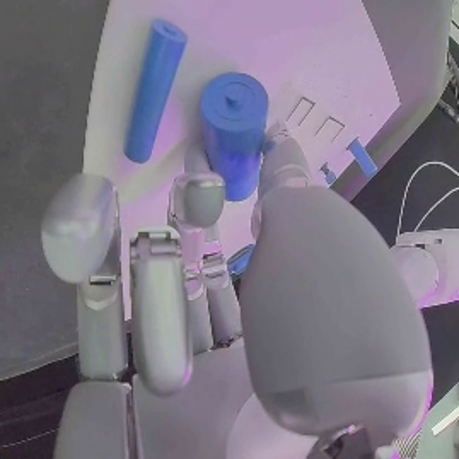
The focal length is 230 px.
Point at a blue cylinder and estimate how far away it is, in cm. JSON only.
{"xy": [166, 43], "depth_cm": 6.8}
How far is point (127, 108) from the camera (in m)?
0.092
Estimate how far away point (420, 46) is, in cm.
21.3
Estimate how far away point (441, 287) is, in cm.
32.6
